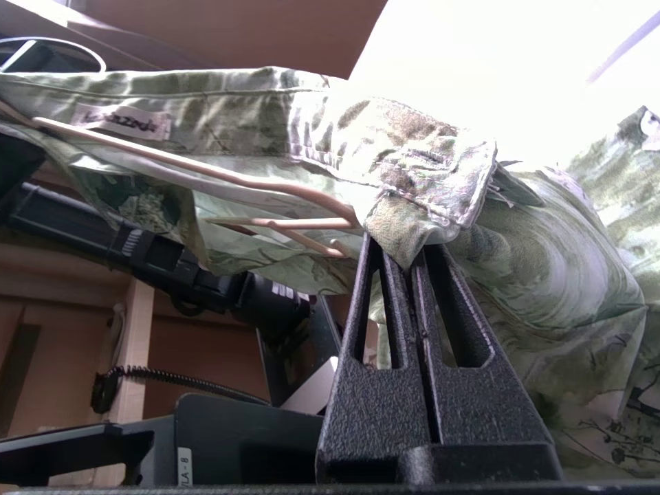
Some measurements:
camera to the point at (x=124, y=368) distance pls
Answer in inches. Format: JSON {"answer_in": 45.8}
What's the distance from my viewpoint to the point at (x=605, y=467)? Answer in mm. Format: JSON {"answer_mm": 242}
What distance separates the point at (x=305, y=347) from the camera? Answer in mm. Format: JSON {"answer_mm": 675}
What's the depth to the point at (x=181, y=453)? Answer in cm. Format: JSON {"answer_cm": 32.8}
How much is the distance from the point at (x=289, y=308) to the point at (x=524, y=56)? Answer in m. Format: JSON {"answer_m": 0.468}
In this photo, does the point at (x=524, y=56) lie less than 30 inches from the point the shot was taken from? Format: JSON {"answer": true}
